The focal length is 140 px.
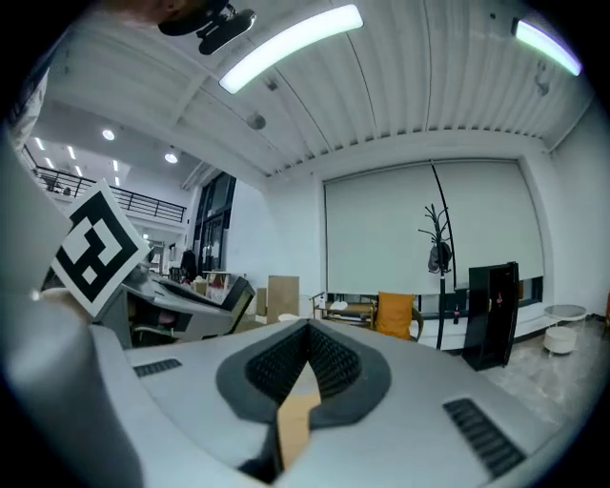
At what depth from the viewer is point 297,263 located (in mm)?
2208

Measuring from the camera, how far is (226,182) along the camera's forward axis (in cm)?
449.8

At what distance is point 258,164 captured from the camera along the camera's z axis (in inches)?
92.52

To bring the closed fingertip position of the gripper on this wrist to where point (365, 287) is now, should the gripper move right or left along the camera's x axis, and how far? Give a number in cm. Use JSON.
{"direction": "right", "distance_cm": 78.8}

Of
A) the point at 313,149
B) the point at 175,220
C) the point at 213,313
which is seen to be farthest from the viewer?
the point at 175,220

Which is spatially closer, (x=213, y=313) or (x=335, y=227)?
(x=213, y=313)

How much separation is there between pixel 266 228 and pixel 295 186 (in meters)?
0.956

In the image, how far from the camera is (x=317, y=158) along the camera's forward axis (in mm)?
2186

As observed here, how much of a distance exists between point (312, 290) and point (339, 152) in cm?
217.5

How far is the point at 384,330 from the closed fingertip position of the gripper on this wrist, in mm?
1652

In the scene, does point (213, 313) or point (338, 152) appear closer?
point (213, 313)

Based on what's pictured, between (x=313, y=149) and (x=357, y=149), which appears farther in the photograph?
(x=313, y=149)

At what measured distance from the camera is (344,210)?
85.44 inches

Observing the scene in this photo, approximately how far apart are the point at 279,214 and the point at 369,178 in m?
1.640

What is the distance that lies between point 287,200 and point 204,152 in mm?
1557

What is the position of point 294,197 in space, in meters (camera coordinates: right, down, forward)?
(-0.258, -0.873, 2.450)

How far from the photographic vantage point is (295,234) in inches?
90.84

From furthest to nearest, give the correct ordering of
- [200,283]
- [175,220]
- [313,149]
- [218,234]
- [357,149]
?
[175,220] > [218,234] > [200,283] > [313,149] > [357,149]

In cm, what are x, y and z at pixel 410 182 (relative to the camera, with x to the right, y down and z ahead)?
(147.4, -93.8, 172.4)

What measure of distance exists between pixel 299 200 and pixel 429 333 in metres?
2.653

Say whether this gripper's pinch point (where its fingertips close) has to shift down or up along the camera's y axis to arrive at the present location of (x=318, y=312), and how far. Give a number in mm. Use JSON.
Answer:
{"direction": "down", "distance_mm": 838}

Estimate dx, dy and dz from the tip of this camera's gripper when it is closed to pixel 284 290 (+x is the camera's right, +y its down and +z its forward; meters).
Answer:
(-0.377, 0.634, 2.105)

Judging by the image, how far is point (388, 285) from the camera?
171.4cm

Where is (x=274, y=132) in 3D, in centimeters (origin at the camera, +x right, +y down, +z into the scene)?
(-49.2, -163.7, 168.9)

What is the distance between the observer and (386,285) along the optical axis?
1727 mm

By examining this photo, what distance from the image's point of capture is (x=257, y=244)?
2.701 m

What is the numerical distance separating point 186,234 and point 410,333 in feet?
24.769
